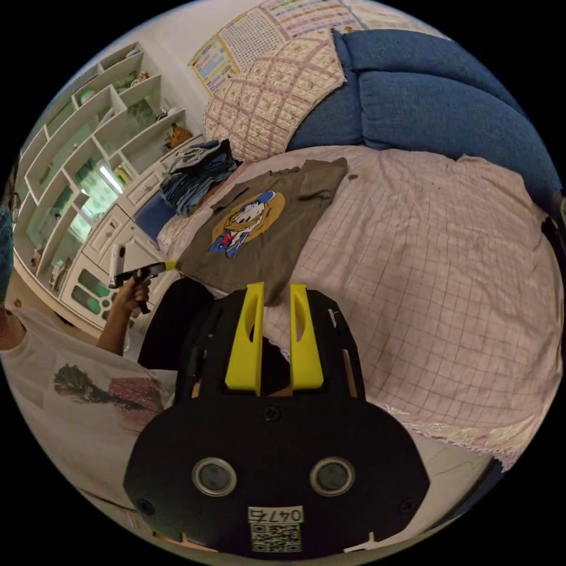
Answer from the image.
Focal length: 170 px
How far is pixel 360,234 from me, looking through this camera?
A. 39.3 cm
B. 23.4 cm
B. 23.4 cm
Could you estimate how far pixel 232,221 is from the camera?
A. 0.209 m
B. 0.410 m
B. 0.410 m
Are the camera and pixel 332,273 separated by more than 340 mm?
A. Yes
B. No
B. No
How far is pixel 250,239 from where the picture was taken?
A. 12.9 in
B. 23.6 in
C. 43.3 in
A. 12.9 in
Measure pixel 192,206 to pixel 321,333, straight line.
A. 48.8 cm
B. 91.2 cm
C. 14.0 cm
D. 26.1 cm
B. 91.2 cm
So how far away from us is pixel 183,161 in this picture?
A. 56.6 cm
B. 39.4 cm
A. 56.6 cm
